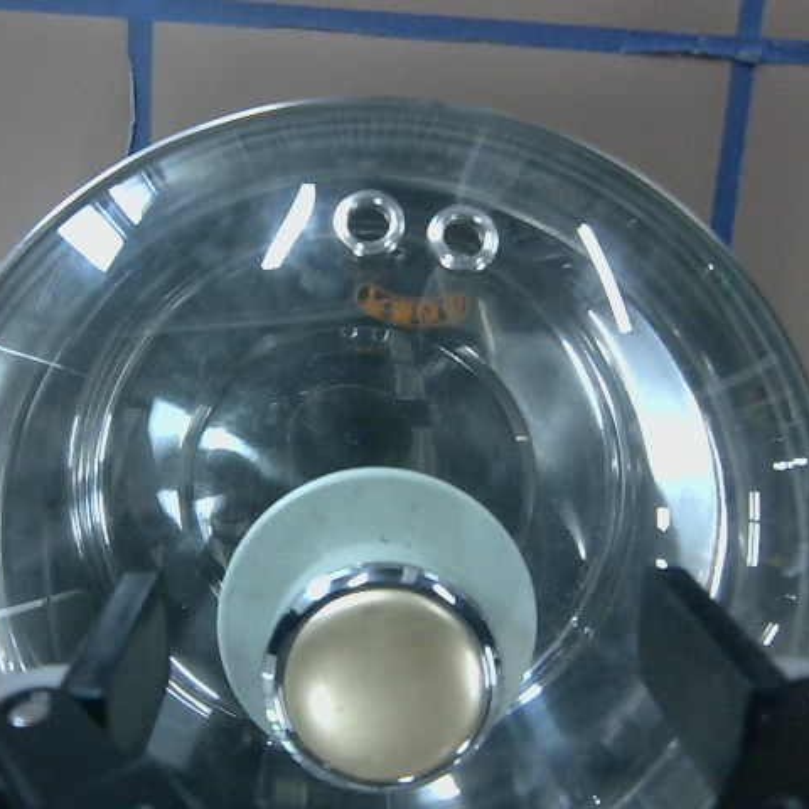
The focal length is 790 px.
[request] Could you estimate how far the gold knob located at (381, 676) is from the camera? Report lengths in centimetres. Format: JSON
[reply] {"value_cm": 14.1}
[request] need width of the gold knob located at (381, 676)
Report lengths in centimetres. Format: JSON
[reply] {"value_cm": 3.7}
